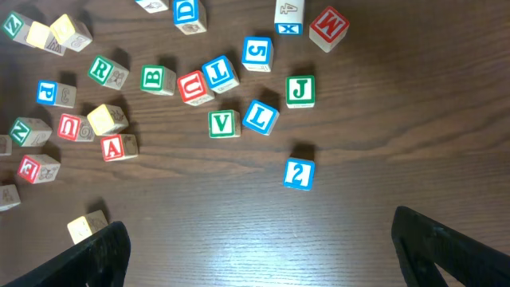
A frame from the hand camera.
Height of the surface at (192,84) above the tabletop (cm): 3.1
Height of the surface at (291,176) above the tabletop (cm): 3.0
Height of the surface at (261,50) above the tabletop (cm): 3.1
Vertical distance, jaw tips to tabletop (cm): 21.6
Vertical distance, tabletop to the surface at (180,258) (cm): 0.0
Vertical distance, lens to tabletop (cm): 31.0
